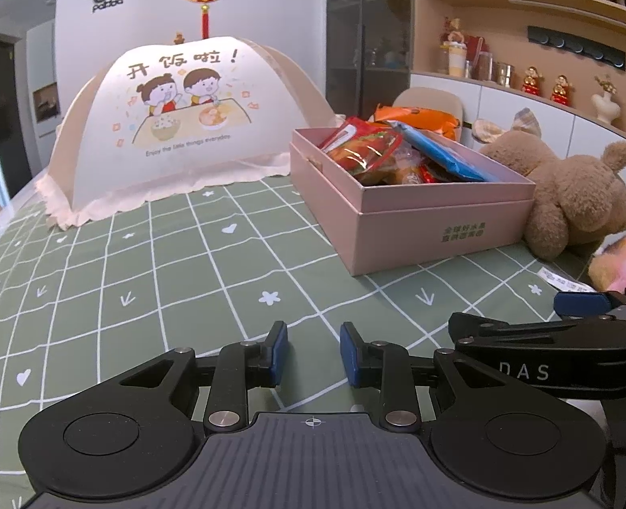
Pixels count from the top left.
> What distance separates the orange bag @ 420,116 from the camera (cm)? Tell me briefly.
About 40.7 cm.
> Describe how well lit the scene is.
The scene is evenly and brightly lit, with no heavy shadows over the table.
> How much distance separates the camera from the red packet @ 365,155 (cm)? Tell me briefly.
Maybe 27.6 cm.
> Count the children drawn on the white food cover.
There are two children drawn on it.
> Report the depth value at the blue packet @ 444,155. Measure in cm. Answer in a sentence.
The camera is 25.5 cm from the blue packet @ 444,155.
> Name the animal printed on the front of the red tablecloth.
The tablecloth is green, and no animal is visible on it.
